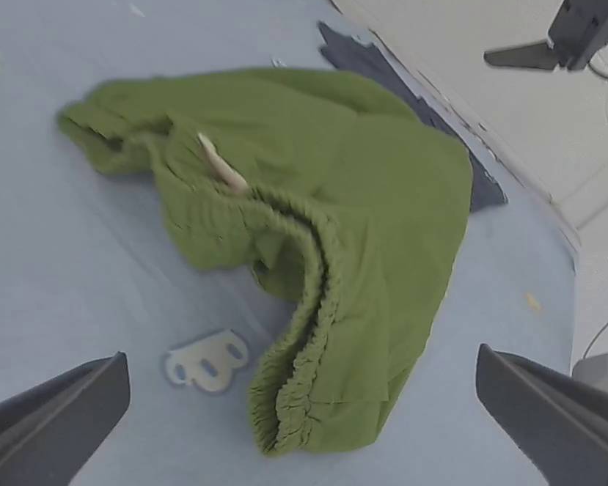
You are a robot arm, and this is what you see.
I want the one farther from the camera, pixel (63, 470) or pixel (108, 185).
Pixel (108, 185).
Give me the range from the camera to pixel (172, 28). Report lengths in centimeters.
40.4 cm.
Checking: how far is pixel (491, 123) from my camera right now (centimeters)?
83.4 cm.
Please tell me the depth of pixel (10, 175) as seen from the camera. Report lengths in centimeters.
19.9 cm.
